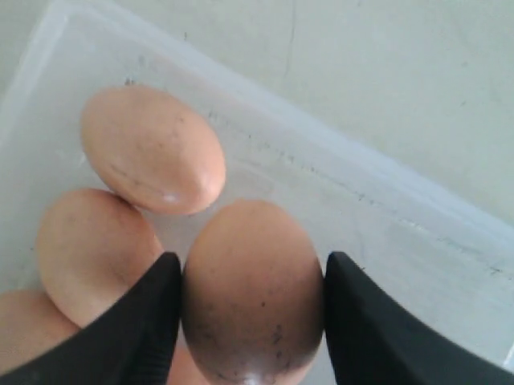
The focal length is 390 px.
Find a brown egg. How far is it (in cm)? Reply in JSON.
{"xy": [150, 147], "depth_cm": 13.7}
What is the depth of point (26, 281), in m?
0.176
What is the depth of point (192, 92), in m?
0.180
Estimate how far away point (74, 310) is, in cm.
14.4
